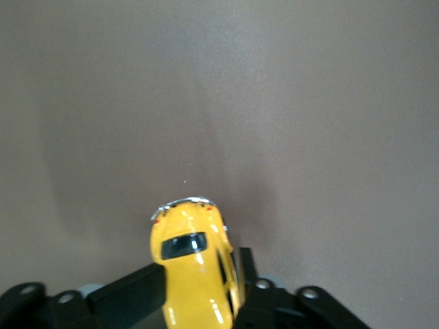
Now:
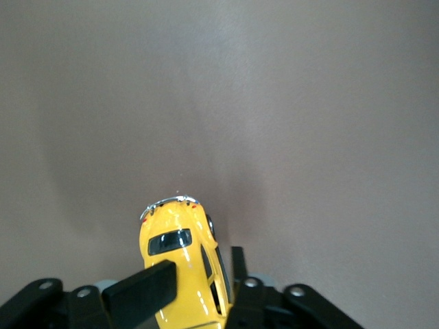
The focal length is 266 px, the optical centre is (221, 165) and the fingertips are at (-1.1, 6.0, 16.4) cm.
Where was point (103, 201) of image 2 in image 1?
[103, 204]
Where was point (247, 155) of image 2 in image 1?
[257, 155]
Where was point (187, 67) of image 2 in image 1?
[196, 63]
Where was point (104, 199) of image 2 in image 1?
[104, 201]
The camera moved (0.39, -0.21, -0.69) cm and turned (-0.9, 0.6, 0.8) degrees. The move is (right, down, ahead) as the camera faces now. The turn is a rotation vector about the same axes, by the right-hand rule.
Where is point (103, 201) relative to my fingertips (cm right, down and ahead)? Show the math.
Same point in image 1: (103, 204)
Lens distortion: small
Corrected for the turn = (103, 204) rotated by (0.9, -0.6, -0.8) degrees = (100, 202)
Parallax in x = 100 − 103 = -3 px, too small to triangulate
Depth ≈ 18.3 cm
Right of the camera = (x − centre x) × depth / focal length = (103 − 221) × 18.3 / 266 = -8.1 cm
Down from the camera = (y − centre y) × depth / focal length = (201 − 165) × 18.3 / 266 = 2.5 cm
From the fingertips = (right, down, depth) − fingertips = (-8.1, 2.5, 18.3) − (-1.1, 6.0, 16.4) = (-7.0, -3.5, 1.9) cm
Between the fingers? no
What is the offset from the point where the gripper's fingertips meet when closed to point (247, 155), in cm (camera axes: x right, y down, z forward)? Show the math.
Same point in image 1: (257, 155)
Lens distortion: small
Corrected for the turn = (257, 155) rotated by (0.9, -0.6, -0.8) degrees = (254, 150)
Parallax in x = 254 − 247 = 7 px, too small to triangulate
Depth ≈ 18.2 cm
Right of the camera = (x − centre x) × depth / focal length = (247 − 221) × 18.2 / 266 = 1.8 cm
Down from the camera = (y − centre y) × depth / focal length = (155 − 165) × 18.2 / 266 = -0.7 cm
From the fingertips = (right, down, depth) − fingertips = (1.8, -0.7, 18.2) − (-1.1, 6.0, 16.4) = (2.9, -6.7, 1.8) cm
Between the fingers? no
